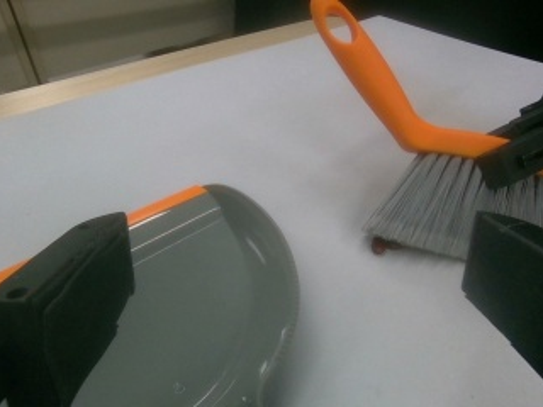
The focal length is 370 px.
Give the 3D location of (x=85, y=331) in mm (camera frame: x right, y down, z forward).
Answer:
(-36, 25, 70)

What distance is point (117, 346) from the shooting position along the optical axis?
17.5cm

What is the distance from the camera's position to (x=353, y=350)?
0.185 m

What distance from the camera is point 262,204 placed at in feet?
0.855

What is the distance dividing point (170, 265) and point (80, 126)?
0.188 meters

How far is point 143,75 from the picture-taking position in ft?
1.466

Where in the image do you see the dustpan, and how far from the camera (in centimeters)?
[233, 280], 20.8 centimeters

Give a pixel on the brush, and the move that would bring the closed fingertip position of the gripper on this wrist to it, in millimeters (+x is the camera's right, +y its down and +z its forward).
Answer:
(443, 182), offset (100, -21, 117)

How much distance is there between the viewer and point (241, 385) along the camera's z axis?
167 millimetres

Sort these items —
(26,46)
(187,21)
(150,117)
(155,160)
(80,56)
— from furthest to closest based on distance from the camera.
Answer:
1. (187,21)
2. (80,56)
3. (26,46)
4. (150,117)
5. (155,160)

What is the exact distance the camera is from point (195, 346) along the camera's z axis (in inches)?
7.00

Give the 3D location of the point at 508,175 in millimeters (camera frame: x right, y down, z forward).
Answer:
(137, -16, 216)

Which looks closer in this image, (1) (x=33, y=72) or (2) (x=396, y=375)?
(2) (x=396, y=375)

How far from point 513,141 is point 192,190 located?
0.669ft

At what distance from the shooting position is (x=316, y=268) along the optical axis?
221 mm

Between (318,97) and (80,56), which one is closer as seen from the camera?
(318,97)

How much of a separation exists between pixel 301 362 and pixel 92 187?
0.617 ft

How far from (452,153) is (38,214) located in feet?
0.881

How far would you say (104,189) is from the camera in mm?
261
